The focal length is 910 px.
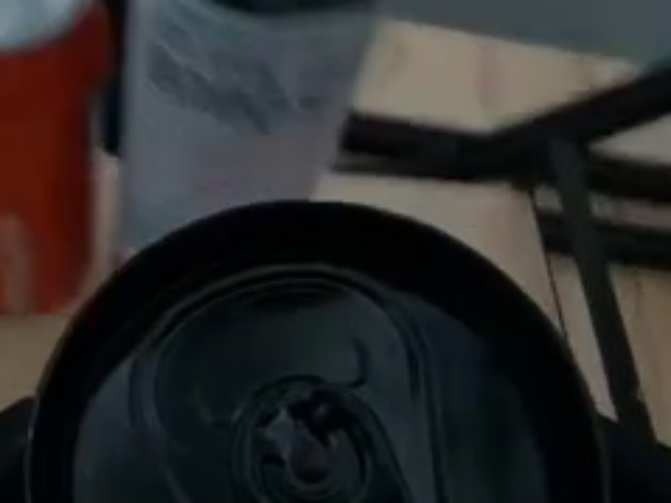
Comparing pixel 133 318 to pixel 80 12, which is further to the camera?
pixel 80 12

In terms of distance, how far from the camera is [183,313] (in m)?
0.093

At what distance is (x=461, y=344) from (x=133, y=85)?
0.143m

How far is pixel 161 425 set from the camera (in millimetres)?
89

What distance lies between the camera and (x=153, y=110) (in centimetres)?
21.3

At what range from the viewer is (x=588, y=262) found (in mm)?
331

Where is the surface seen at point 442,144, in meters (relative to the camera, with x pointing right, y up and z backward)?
(0.058, 0.060, -0.535)

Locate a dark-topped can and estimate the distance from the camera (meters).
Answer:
(313, 476), 0.089 meters

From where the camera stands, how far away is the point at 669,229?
1.969 feet

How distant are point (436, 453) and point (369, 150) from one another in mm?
486

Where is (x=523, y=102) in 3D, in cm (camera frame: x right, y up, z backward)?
(12.6, 10.2, -65.3)

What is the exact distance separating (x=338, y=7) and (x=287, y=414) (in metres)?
0.124

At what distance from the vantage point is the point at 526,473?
0.304 ft

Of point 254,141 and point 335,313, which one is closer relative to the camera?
point 335,313

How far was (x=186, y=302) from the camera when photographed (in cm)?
9.3

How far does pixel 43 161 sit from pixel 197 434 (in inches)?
6.63

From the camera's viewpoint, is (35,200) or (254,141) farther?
(35,200)

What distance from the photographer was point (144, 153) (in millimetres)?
227
